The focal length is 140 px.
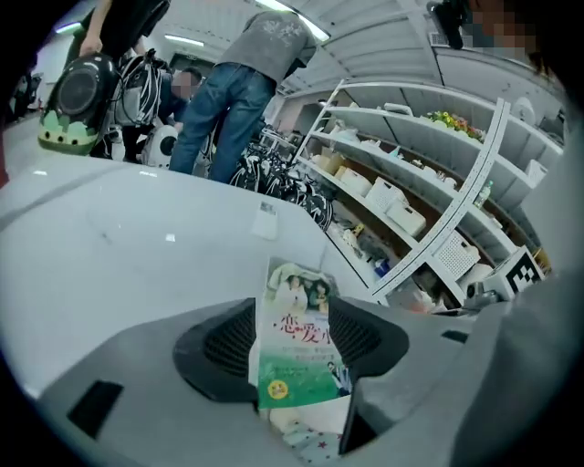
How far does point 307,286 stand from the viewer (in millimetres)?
229

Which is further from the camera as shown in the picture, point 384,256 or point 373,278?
point 384,256

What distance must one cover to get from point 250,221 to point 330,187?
1.696 m

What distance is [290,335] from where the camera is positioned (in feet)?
0.482

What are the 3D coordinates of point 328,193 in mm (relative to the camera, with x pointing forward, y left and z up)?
(1730, -469, 480)

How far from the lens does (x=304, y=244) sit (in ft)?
1.152

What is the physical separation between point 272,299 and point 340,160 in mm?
1622

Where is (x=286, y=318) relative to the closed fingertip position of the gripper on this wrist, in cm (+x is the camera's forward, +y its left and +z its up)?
(5.4, 1.5, -6.4)

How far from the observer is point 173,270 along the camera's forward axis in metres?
0.144

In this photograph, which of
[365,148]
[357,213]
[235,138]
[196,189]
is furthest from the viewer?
[357,213]

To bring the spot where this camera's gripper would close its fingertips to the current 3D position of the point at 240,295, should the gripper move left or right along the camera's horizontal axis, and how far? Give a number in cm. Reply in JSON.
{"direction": "left", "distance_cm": 7.6}

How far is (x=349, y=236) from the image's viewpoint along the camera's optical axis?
1.255m

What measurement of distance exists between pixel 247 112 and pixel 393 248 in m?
1.769

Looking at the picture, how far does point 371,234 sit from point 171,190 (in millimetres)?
1820

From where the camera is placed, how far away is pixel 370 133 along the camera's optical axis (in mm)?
1520

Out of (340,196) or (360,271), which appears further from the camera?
(340,196)

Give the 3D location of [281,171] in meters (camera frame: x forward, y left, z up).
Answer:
(1.165, 0.093, 0.530)

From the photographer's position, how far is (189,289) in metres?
0.138

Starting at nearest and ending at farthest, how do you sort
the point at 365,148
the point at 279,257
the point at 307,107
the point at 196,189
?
1. the point at 279,257
2. the point at 196,189
3. the point at 365,148
4. the point at 307,107

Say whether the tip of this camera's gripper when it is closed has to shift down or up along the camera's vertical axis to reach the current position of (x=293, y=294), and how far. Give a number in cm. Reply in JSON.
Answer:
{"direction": "down", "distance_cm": 4.6}

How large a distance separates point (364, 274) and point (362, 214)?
0.917 meters

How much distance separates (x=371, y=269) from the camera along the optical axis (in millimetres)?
1145

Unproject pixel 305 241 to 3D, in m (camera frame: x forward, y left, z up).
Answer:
(0.367, -0.035, -0.029)

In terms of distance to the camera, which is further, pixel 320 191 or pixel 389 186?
pixel 320 191

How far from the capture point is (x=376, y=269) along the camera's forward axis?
114.8 cm

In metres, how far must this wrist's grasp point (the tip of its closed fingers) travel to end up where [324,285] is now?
0.157

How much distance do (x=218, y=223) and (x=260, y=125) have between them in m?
4.289
